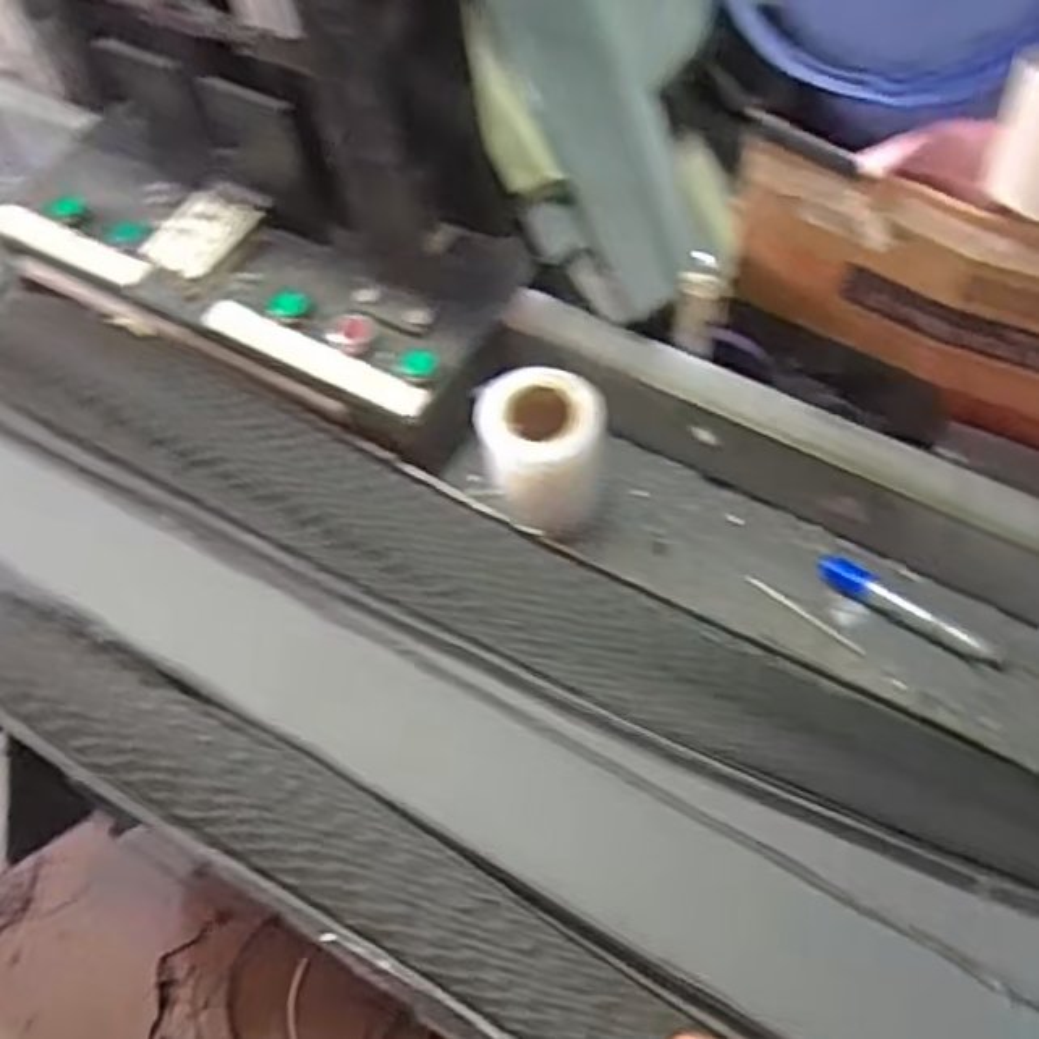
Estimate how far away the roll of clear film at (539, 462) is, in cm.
73.9
